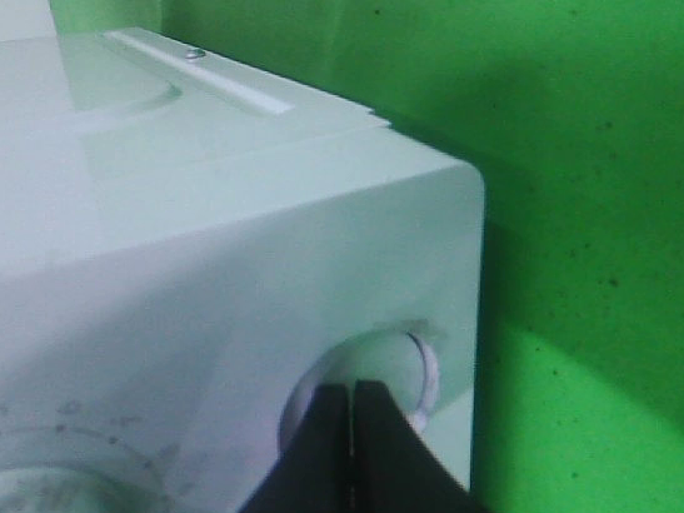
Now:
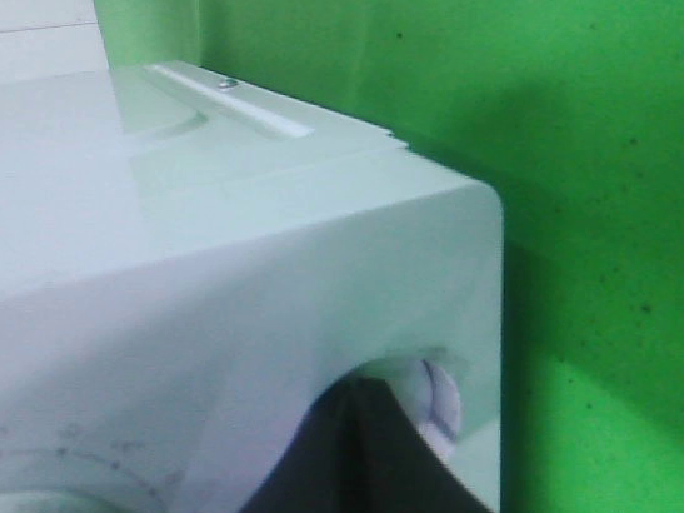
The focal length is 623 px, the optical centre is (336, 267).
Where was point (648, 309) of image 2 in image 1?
[615, 283]
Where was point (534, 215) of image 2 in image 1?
[508, 193]
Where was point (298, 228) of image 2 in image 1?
[292, 207]
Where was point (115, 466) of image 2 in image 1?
[113, 440]
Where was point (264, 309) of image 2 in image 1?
[259, 286]
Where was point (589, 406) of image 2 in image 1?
[555, 372]
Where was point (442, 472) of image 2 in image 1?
on the gripper
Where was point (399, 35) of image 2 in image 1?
[375, 8]
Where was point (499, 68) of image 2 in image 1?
[478, 47]
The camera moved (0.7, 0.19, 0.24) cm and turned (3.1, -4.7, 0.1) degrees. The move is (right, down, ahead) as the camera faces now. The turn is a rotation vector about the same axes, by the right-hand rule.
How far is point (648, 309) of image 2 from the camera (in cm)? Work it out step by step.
Same point in image 1: (615, 283)
Lens distortion: small
Without the rotation = (615, 283) rotated by (-3.1, 4.7, -0.1) degrees = (680, 318)
Disparity in x = 680 - 648 = 32 px
Pixels from centre = 680 - 336 = 344 px
Depth = (focal length * move right - pixels from centre * move ahead) / disparity = (623 * 0.7 - 344 * 0.24) / 32 = (436.1 - 82.56) / 32 = 353.54 / 32 = 11.0 cm
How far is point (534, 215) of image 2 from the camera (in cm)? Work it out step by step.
Same point in image 1: (508, 193)
Lens distortion: small
Without the rotation = (508, 193) rotated by (-3.1, 4.7, -0.1) degrees = (563, 225)
Disparity in x = 563 - 534 = 29 px
Pixels from centre = 563 - 336 = 227 px
Depth = (focal length * move right - pixels from centre * move ahead) / disparity = (623 * 0.7 - 227 * 0.24) / 29 = (436.1 - 54.48) / 29 = 381.62 / 29 = 13.2 cm
